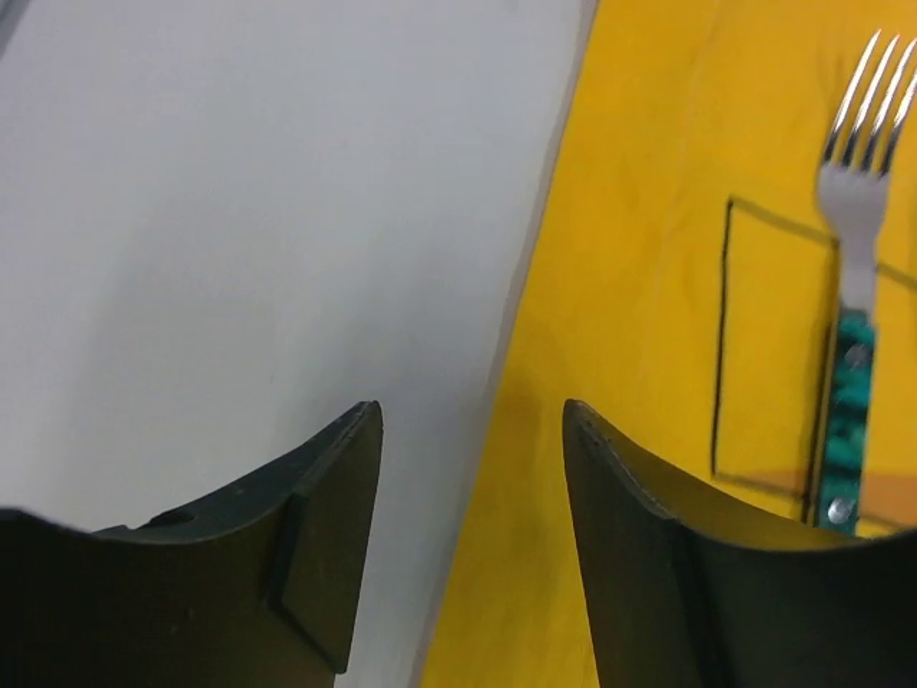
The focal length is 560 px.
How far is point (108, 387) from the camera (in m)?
0.18
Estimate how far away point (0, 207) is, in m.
0.19
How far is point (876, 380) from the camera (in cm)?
17.6
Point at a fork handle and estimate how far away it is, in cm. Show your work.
Pixel: (854, 337)
Edge pixels: (826, 418), (866, 422)
Span in pixels = √((866 - 826)² + (422 - 418)²) = 40 px
Actual span ≈ 1.2 cm
Distance from the camera = focal length · actual span / span in pixels = 560 · 1.2 / 40 = 16.8 cm
